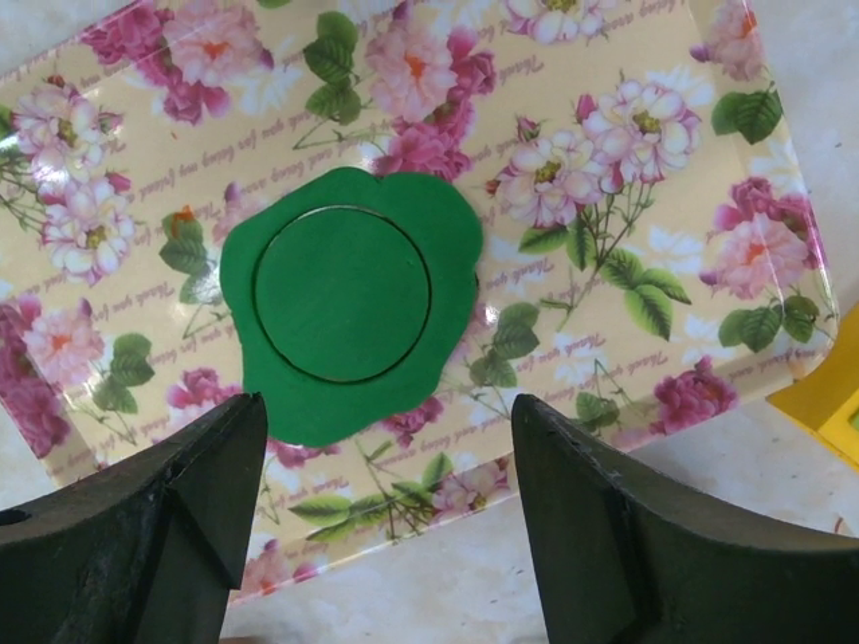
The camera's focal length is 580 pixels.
Answer left or right: which side of the floral tray at (650, 161) is the hand on in the photo? left
Is the neat round green disc at (341, 295) located at a straight-line distance greater than 0.12 m from the gripper's fingertips? Return a boolean. false
Using the floral tray at (650, 161) as the origin, is the neat round green disc at (341, 295) up or down along the image's vertical axis? down
